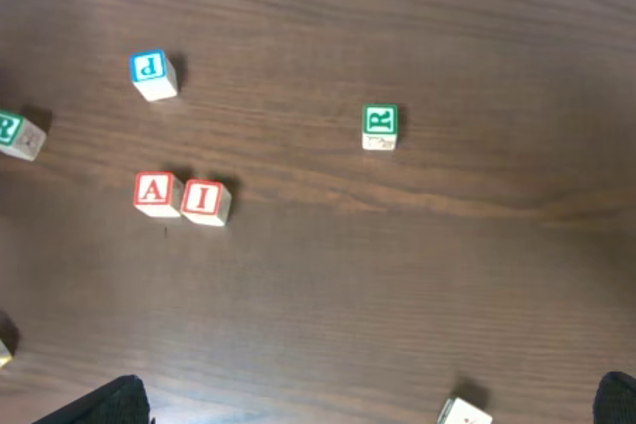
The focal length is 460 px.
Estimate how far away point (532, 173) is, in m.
0.425
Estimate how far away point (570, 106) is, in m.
0.442
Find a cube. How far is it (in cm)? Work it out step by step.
Location: (12, 133)
Opposite edges: (6, 151), (23, 117)
Span in the image = sqrt((23 - 6)**2 + (151 - 117)**2) = 38 px
Actual span ~ 3.3 cm
Depth = focal length * actual span / span in the image = 460 * 3.3 / 38 = 39.9 cm
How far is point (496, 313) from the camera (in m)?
0.394
